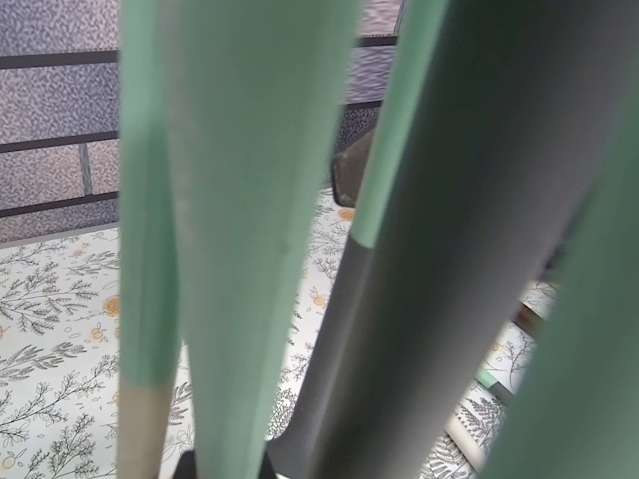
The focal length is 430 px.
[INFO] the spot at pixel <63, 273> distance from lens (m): 0.450
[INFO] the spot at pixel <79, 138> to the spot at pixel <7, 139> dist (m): 0.082
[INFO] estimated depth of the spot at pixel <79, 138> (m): 0.481
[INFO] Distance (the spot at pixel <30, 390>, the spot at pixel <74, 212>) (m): 0.255
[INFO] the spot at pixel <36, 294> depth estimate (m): 0.418
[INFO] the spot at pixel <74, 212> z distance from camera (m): 0.525
